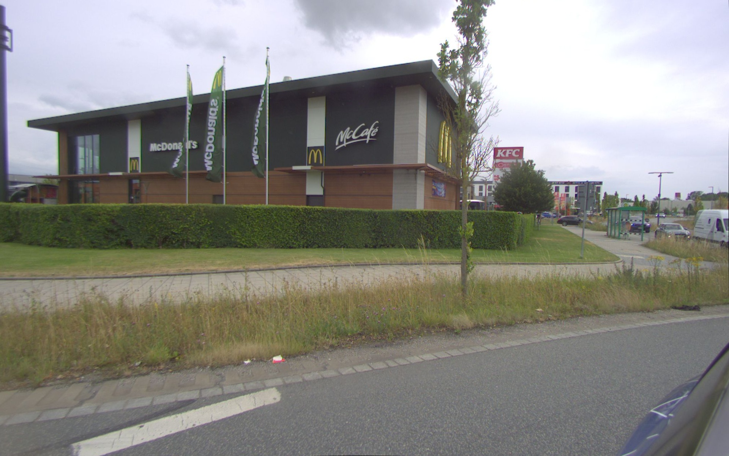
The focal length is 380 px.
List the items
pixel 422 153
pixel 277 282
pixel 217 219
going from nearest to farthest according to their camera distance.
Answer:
pixel 277 282, pixel 217 219, pixel 422 153

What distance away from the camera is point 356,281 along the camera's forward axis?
743cm

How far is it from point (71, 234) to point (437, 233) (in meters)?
13.6

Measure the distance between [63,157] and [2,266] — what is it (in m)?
36.3

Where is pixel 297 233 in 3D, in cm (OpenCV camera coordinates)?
(-241, 36, 1463)

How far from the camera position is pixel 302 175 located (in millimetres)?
25609

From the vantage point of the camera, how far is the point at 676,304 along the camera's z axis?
22.3 feet

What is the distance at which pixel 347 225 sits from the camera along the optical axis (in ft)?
49.6

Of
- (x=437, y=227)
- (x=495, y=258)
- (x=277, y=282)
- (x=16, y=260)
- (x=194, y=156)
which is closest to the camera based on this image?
(x=277, y=282)

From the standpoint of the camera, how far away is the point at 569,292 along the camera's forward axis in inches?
285

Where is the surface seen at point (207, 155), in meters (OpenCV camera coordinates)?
(-9.28, -4.00, 22.90)

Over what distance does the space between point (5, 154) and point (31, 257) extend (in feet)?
124

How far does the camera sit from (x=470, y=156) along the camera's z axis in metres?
6.89

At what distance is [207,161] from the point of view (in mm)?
22813

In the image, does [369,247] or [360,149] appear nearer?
[369,247]

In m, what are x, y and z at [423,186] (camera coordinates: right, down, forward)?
(3.93, -2.18, 23.17)

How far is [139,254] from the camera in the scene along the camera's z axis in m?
11.5

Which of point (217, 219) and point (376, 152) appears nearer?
point (217, 219)

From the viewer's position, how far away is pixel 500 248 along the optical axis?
16.8 metres

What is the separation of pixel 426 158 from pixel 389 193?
126 inches

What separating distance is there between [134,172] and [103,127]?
321 inches

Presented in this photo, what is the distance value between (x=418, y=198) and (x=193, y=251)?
1371 cm
